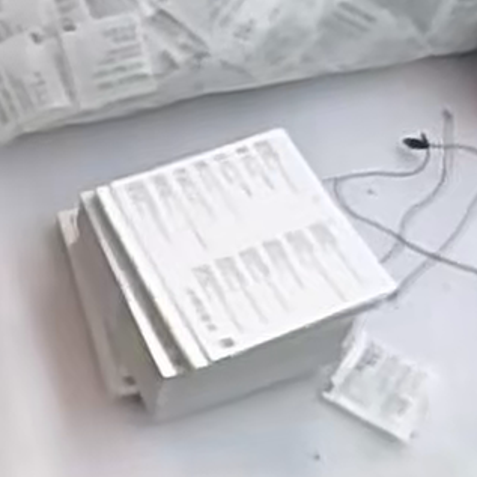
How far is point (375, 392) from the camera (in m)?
0.532
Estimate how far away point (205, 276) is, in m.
0.515
